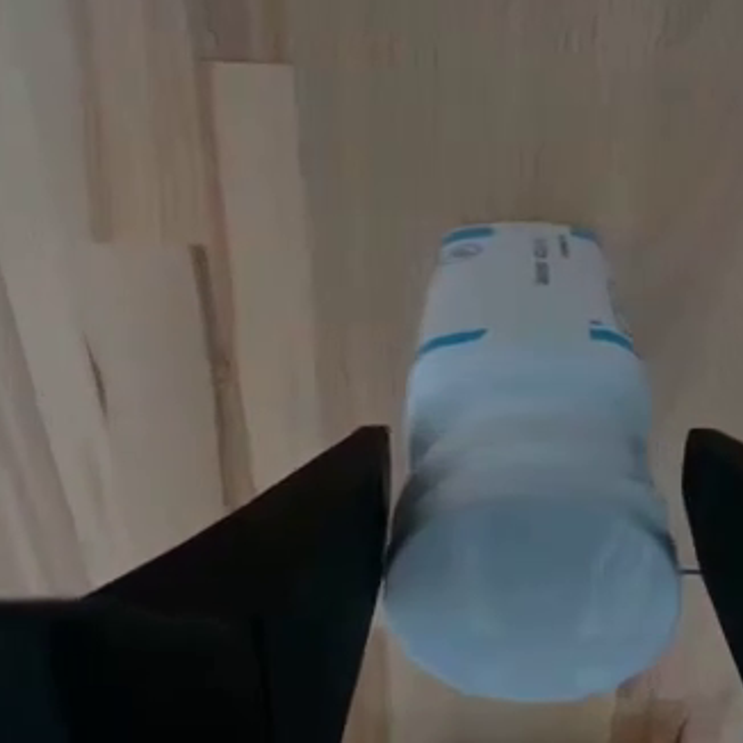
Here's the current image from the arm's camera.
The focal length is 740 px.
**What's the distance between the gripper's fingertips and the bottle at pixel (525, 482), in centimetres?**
The gap is 2.0 cm.

